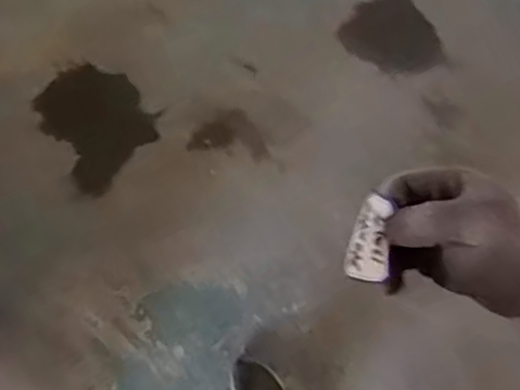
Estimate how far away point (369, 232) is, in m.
0.439
